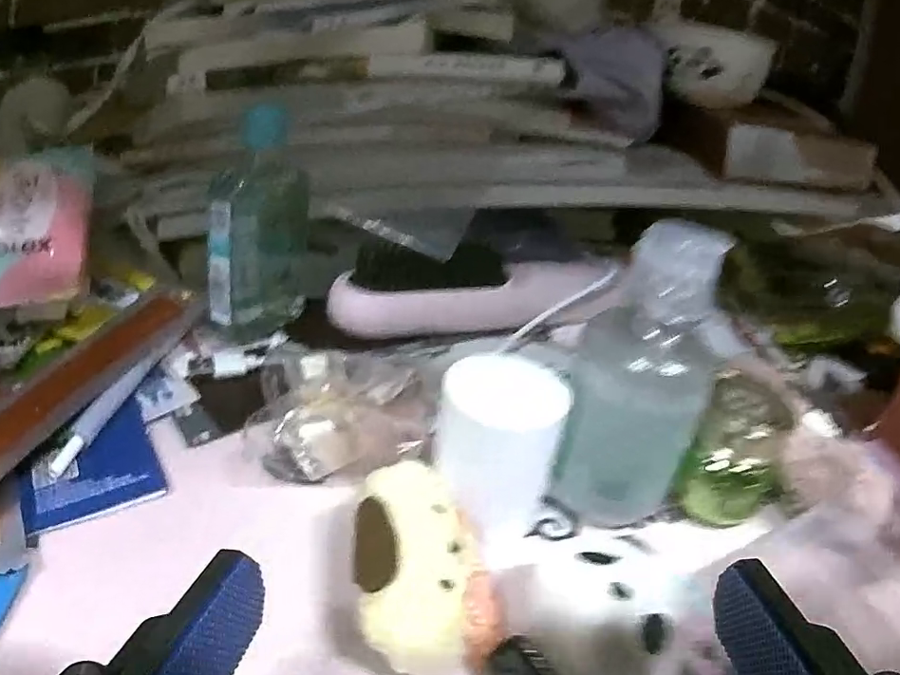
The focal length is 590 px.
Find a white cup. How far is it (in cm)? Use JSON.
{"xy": [502, 434], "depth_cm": 17.1}
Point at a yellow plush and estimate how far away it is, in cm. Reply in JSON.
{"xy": [413, 576], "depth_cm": 14.6}
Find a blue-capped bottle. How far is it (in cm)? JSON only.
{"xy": [256, 234], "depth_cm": 24.9}
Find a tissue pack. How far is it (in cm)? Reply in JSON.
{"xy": [28, 234], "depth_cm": 20.0}
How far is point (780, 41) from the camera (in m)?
0.642
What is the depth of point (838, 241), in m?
0.372
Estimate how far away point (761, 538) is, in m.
0.212
